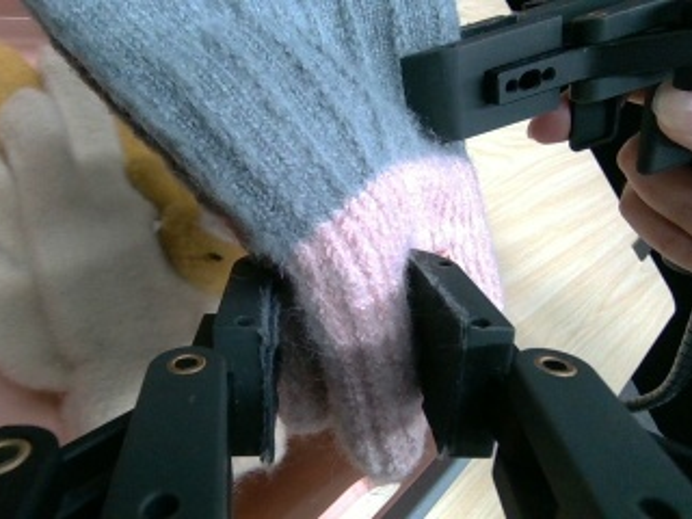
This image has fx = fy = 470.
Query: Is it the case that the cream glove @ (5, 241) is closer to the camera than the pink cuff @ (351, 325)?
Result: no
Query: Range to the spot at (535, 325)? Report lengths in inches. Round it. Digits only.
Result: 16
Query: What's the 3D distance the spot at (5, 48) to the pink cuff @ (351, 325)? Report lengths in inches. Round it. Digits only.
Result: 8
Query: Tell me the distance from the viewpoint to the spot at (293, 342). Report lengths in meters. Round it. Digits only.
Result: 0.09
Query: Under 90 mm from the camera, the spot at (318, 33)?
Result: no
